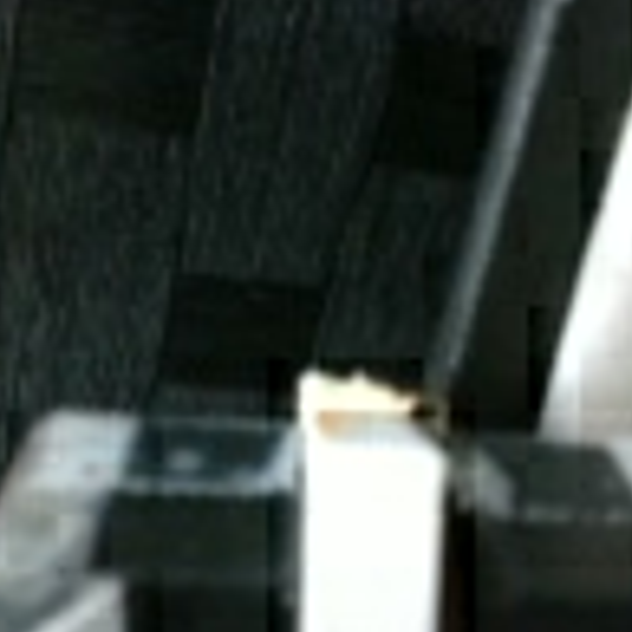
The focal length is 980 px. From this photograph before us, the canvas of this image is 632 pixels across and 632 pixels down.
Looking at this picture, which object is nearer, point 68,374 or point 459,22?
point 459,22

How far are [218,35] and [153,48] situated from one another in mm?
13

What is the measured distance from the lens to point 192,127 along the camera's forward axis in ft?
0.666

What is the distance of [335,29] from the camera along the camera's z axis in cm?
19.9

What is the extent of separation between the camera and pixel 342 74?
20.3 centimetres

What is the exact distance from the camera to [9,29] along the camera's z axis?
0.619 ft

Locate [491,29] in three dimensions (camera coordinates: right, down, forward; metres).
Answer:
(0.036, -0.058, 0.205)

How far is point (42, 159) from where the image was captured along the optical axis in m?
0.201

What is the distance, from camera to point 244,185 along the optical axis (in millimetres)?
211

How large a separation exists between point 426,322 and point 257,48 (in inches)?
2.99

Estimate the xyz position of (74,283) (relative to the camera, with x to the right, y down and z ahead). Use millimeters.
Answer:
(-52, -7, 214)

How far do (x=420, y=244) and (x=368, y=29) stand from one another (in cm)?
4.9

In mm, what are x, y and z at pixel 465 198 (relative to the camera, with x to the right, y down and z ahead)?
(33, -26, 222)

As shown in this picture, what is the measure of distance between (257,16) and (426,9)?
3.4cm

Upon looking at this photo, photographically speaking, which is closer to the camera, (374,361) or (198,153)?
(198,153)

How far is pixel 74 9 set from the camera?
0.189 metres

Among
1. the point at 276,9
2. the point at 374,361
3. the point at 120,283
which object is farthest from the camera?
the point at 374,361

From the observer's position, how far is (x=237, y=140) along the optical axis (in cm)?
20.6

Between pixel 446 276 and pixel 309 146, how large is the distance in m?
0.047

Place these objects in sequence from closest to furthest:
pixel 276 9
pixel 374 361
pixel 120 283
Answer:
pixel 276 9 → pixel 120 283 → pixel 374 361

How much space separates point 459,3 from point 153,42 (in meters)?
0.061

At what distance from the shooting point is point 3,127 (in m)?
0.197
